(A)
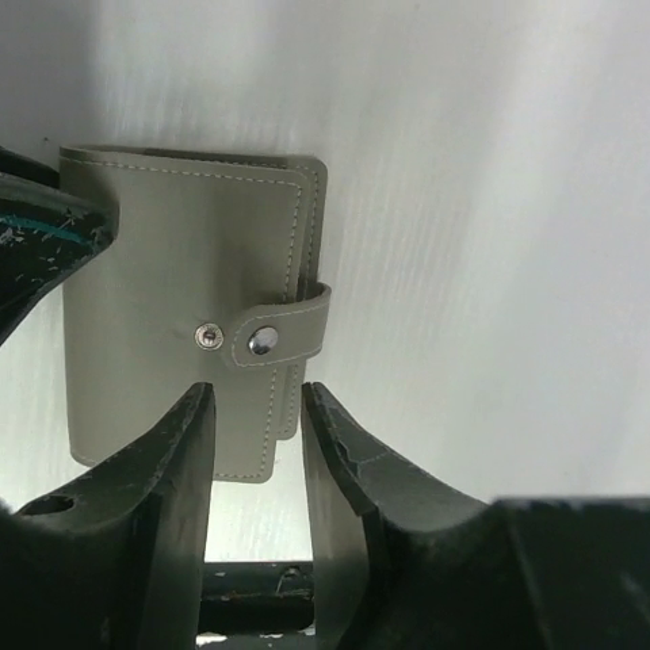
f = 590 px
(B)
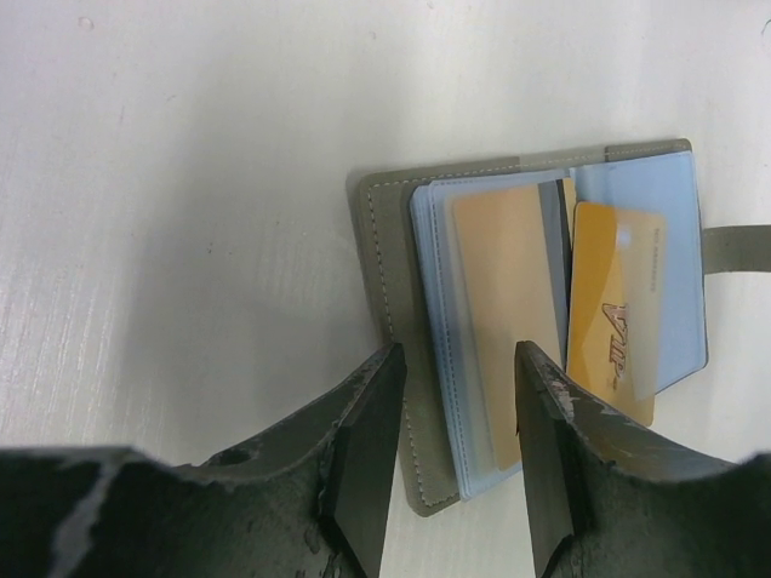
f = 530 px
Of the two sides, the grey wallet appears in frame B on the right.
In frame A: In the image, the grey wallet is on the left.
